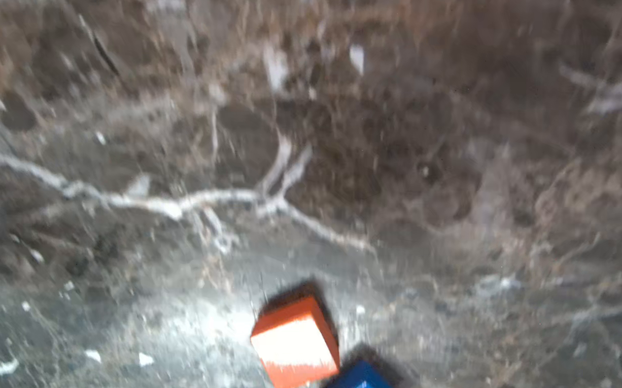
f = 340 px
Guess how far point (608,26) is from the lens.

128 mm

Guess how far point (11,331) is from the lens.

166 mm

Guess how far point (576,200) is from the lens.

138 mm

Guess how far point (151,297) is from the lens.

158 mm

Guess how far point (301,6) is from the lens.

132 mm

Guess how far point (546,273) is from the lens.

144 mm

distance from camera to point (354,84)?

136 mm

